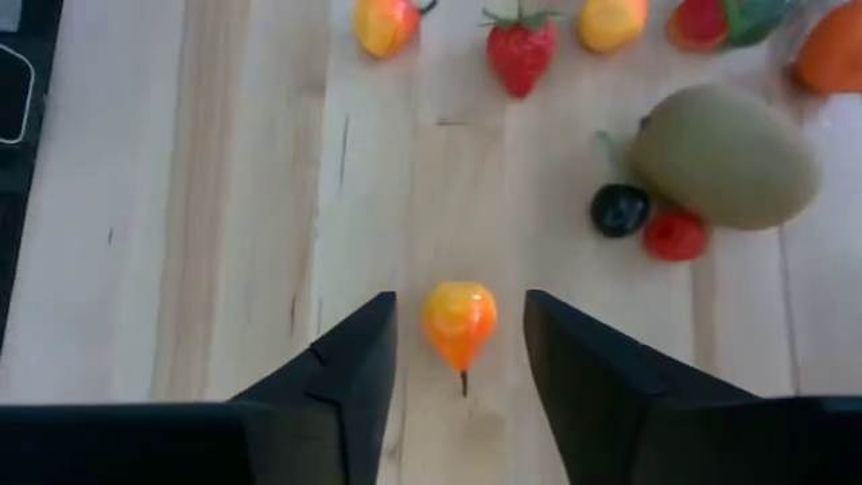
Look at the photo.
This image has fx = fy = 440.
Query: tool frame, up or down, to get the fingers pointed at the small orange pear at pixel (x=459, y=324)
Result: down
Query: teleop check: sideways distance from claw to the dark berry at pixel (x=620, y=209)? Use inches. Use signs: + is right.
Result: +2.9
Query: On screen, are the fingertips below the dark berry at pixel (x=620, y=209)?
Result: yes
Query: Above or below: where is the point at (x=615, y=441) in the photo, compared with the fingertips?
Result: below
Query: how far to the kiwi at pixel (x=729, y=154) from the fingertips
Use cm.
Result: 13.4
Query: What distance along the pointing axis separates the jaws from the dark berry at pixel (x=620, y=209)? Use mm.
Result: 87
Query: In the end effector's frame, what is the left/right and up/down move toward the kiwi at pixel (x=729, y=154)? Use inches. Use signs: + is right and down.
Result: [+4.2, -1.1]
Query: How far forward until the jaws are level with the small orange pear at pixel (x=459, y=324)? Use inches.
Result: 2.2
